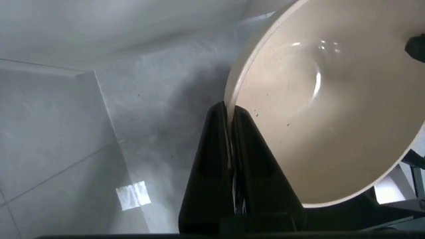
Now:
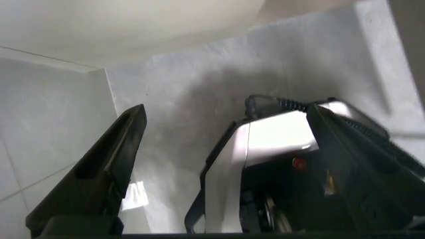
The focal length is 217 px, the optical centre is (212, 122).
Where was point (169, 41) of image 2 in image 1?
[155, 41]
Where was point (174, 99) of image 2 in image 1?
[167, 98]
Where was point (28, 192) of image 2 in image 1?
[16, 204]
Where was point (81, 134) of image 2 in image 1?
[71, 139]
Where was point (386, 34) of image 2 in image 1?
hidden
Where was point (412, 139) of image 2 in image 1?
hidden
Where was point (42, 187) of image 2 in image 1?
[30, 197]
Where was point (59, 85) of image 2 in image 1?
[45, 91]
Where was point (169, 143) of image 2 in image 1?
[164, 143]
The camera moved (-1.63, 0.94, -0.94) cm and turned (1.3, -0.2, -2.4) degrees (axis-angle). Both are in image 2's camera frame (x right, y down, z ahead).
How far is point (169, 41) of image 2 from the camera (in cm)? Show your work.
Match in image 1: (155, 41)
Lens distortion: small
With the camera's turn undone = (155, 41) rotated by (-1.3, 0.2, 2.4) degrees = (160, 44)
Disparity in x = 160 − 169 = -9 px, too small to triangulate
Depth by eye ≈ 44.8 cm
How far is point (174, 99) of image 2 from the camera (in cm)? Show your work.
Match in image 1: (167, 98)
Lens distortion: small
With the camera's turn undone = (167, 98) rotated by (-1.3, 0.2, 2.4) degrees = (169, 101)
Disparity in x = 169 − 174 = -5 px, too small to triangulate
Depth by eye ≈ 68.0 cm
